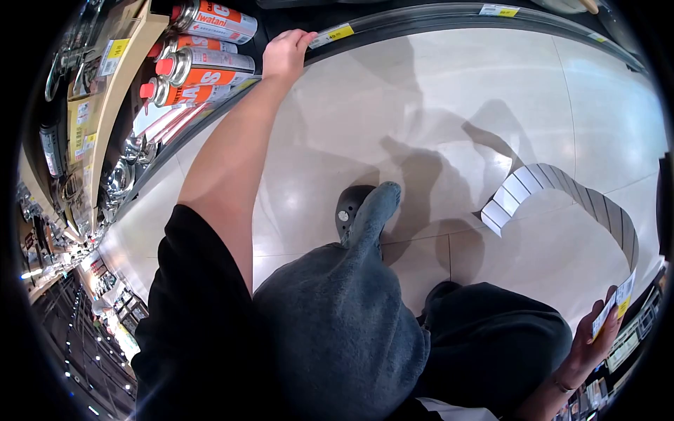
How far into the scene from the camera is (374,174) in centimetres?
45.9

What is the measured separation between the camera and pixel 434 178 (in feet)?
1.40

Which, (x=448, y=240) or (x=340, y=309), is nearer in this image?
(x=340, y=309)

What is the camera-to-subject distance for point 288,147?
48.5cm

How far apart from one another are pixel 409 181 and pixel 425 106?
6.39 inches

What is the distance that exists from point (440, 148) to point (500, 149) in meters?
0.14

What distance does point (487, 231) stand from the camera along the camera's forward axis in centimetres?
43.9

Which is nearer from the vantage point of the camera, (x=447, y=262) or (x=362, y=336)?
(x=362, y=336)

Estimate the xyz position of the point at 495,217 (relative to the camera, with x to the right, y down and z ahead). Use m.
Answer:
(0.354, 0.023, 0.419)

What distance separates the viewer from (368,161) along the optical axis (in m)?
0.45

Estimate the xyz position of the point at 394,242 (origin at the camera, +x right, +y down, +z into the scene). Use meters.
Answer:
(0.119, 0.086, 0.512)

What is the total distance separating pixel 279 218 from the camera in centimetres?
57.2

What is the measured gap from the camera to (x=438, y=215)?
458 millimetres

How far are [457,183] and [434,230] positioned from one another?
4.89 inches

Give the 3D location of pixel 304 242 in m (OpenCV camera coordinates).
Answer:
(-0.113, 0.094, 0.575)

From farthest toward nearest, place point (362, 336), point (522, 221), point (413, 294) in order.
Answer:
1. point (413, 294)
2. point (522, 221)
3. point (362, 336)

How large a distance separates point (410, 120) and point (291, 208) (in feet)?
1.17

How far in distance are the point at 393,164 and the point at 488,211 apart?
9.86 inches

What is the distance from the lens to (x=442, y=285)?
532 millimetres

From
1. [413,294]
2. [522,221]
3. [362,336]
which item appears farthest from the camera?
[413,294]

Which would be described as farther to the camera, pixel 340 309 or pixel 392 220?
pixel 392 220

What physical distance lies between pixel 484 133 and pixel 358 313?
0.42m

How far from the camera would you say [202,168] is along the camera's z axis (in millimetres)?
158
